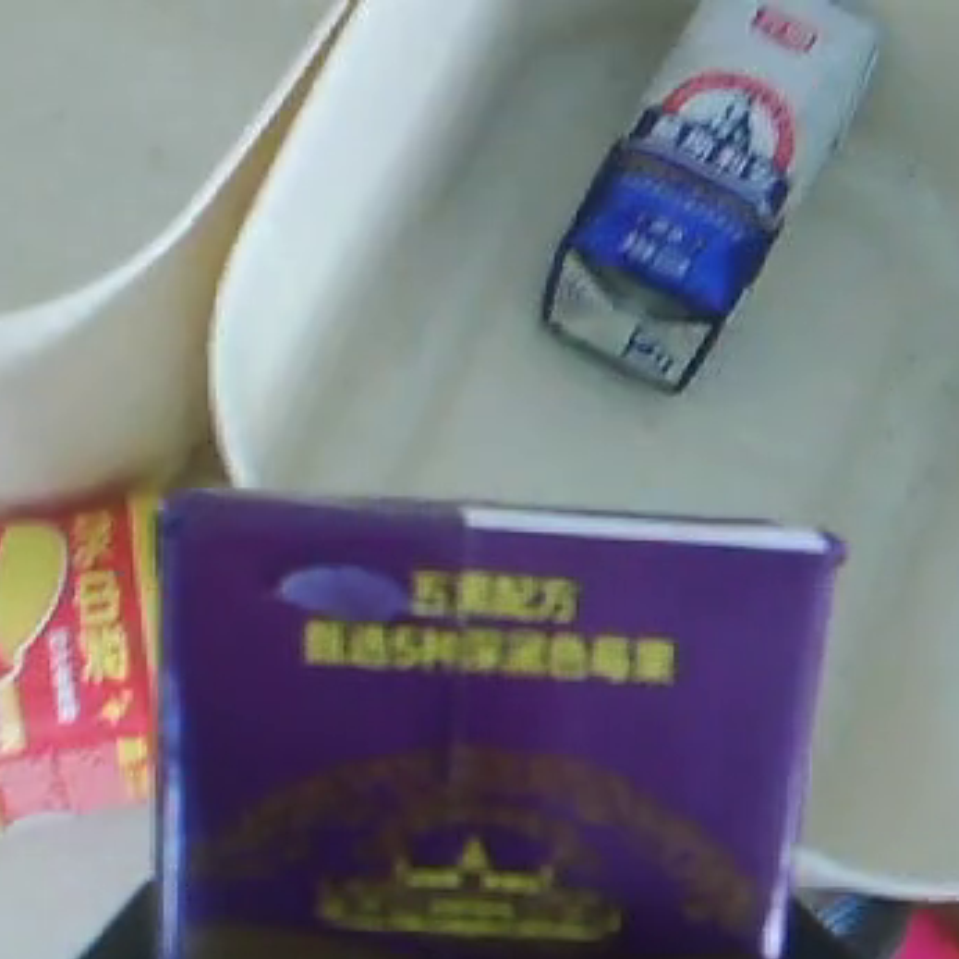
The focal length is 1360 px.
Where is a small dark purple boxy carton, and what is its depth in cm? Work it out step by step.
Position in the image: (486, 780)
Opposite edges: (162, 911), (786, 919)
Size in pixels = sqrt((786 - 162)^2 + (919 - 911)^2) = 624 px
Real size: about 4.2 cm
Distance from the camera = focal length * real size / size in pixels = 1360 * 4.2 / 624 = 9.2 cm
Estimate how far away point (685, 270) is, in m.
0.336
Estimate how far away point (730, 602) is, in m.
0.087
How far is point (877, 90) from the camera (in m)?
0.384
